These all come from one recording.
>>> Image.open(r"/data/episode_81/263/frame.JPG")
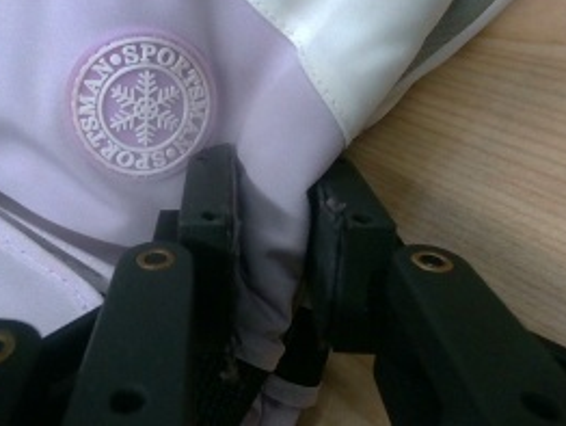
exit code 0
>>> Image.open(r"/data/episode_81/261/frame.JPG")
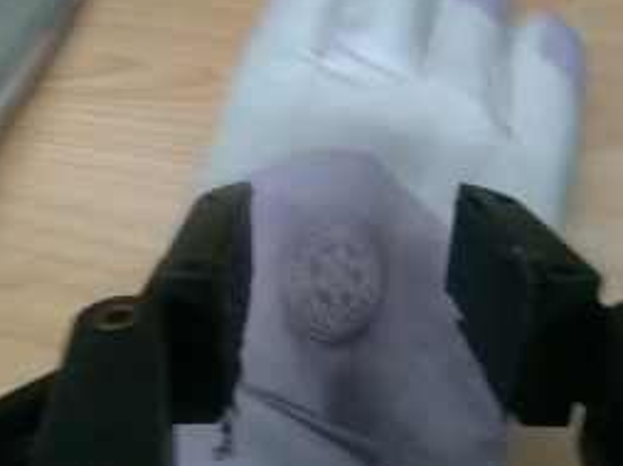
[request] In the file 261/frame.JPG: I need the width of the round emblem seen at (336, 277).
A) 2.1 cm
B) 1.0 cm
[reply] A)
